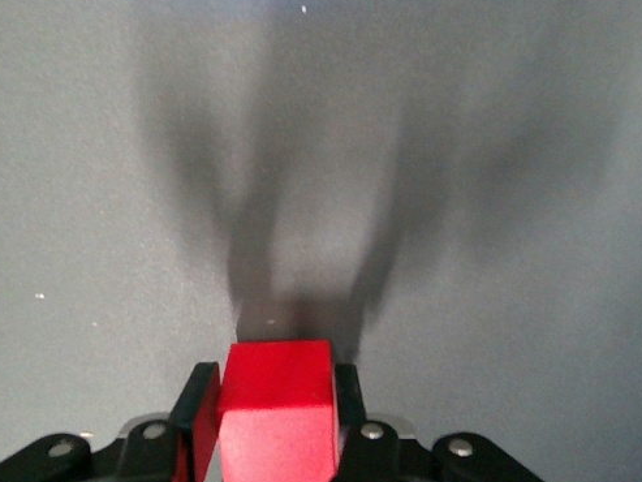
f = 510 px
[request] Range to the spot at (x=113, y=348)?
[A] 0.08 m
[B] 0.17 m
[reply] [B]
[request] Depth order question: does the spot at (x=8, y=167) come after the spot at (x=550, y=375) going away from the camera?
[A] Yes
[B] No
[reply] [B]
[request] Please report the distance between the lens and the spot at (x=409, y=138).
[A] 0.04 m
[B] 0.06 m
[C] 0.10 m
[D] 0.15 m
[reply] [D]
